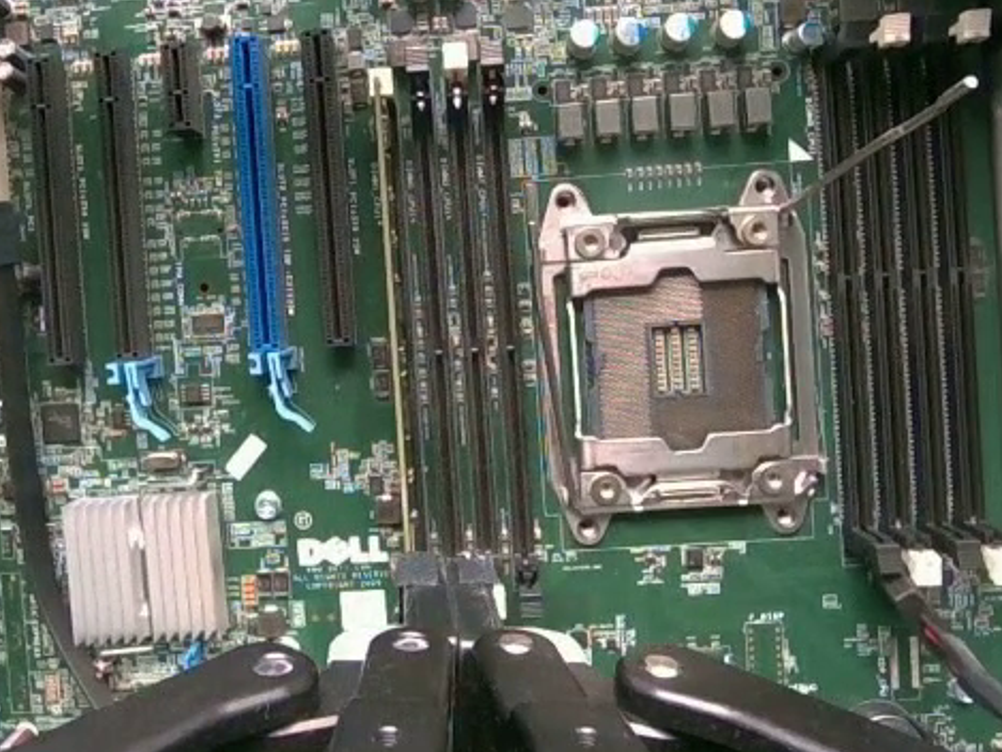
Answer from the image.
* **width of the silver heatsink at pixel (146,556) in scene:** 5 cm
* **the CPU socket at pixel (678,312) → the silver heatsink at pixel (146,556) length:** 17 cm
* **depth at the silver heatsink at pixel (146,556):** 24 cm
